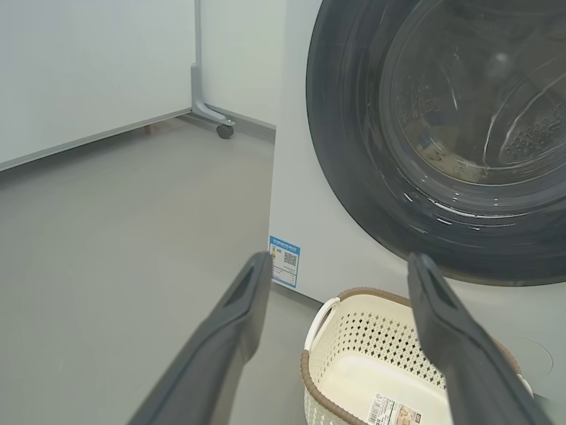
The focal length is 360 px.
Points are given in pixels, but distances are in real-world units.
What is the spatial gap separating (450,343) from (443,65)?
17.36 inches

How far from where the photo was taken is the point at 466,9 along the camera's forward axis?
372 mm

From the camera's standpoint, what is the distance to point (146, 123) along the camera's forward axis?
140.6 centimetres

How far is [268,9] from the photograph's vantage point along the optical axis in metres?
1.216

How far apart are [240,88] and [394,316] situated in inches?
45.65

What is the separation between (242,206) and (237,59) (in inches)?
26.66

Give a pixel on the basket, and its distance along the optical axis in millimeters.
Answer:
(338, 365), 602 millimeters

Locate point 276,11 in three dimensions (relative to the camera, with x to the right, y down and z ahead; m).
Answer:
(-0.022, -0.677, 1.195)

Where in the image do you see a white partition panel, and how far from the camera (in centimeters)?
[18, 51], 96.5 centimeters

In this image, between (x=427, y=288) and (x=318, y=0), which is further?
(x=318, y=0)

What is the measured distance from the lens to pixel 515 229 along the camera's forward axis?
0.415 m

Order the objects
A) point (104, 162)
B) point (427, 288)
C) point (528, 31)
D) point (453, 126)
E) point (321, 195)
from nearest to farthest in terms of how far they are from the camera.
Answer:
point (427, 288)
point (528, 31)
point (453, 126)
point (321, 195)
point (104, 162)

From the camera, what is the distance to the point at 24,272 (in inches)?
30.65

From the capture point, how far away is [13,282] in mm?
754

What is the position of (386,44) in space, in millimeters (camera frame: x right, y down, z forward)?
(129, -210, 427)

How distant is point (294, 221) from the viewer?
0.632 meters

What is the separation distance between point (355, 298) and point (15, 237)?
0.779 meters

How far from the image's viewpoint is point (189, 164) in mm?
1220

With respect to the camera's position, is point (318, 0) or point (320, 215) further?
point (320, 215)
